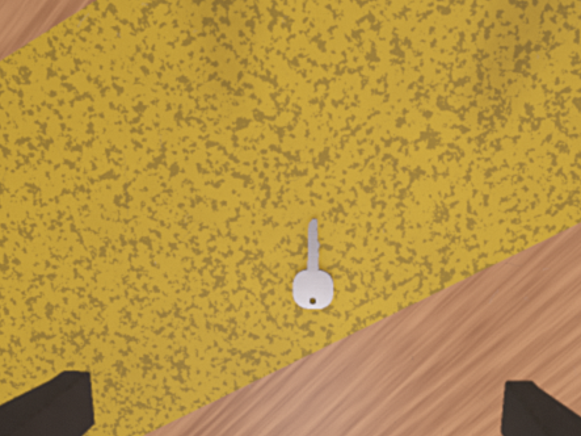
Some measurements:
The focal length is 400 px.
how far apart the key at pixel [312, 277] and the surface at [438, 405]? Approximately 0.106 m.
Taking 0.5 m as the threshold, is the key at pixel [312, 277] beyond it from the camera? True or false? False.
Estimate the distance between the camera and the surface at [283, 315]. Approximately 0.223 m.
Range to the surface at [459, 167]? Approximately 0.201 m.
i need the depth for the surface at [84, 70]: Approximately 0.223 m.
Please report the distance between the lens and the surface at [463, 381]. Approximately 0.213 m.
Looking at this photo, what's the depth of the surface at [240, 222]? Approximately 0.221 m.
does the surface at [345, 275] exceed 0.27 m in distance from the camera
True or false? False.
